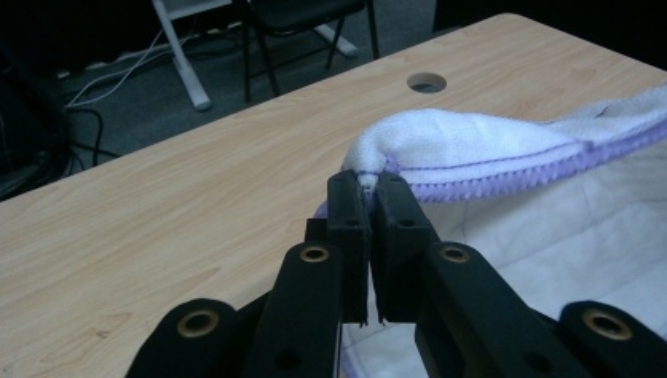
What's the camera's distance to the surface at (55, 78)?
[A] 1714 mm
[B] 1201 mm
A
What's the camera's distance to the surface at (398, 18)?
[A] 1292 mm
[B] 1912 mm
B
What's the camera's distance to the surface at (433, 176)?
[A] 558 mm
[B] 329 mm
[C] 194 mm
[D] 114 mm
D
What's the camera's distance to the surface at (163, 283)?
[A] 276 mm
[B] 425 mm
A
What's the camera's distance to the surface at (59, 109)?
[A] 1296 mm
[B] 903 mm
A
